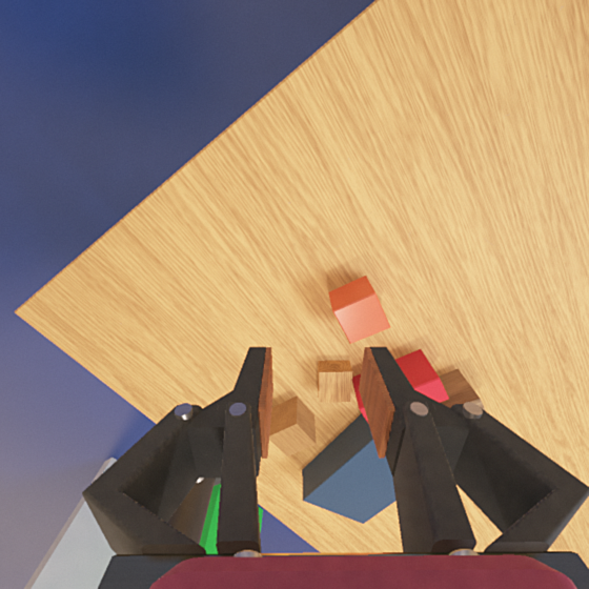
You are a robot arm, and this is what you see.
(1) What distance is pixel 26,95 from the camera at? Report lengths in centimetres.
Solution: 81.1 centimetres
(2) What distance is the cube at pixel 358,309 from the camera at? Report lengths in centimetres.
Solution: 27.4 centimetres
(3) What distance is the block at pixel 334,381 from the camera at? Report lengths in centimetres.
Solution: 34.4 centimetres
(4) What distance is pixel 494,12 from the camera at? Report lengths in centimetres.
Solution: 21.1 centimetres
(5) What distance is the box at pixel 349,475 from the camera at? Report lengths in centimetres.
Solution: 38.6 centimetres
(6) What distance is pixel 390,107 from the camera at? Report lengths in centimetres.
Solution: 23.8 centimetres
